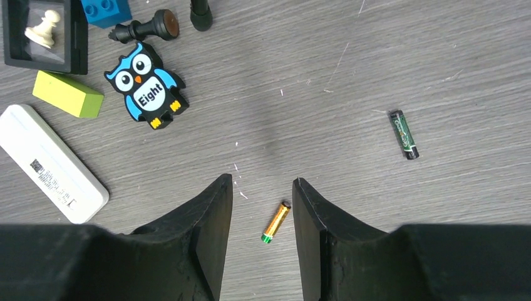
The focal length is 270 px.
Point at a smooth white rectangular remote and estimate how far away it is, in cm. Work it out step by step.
Location: (32, 143)
Edge pixels: (3, 113), (96, 212)
Size in pixels = √((96 - 3)² + (212 - 113)²) = 136 px
Physical size ≈ 13.3 cm
Depth = focal length · physical size / size in pixels = 270 · 13.3 / 136 = 26.4 cm
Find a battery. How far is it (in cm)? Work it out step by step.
Location: (397, 116)
Edge pixels: (394, 110), (413, 158)
Size in pixels = √((413 - 394)² + (158 - 110)²) = 52 px
Physical size ≈ 4.4 cm
Depth = focal length · physical size / size in pixels = 270 · 4.4 / 52 = 22.8 cm
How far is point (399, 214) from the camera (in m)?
0.247
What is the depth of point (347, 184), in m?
0.249
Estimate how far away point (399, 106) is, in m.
0.233
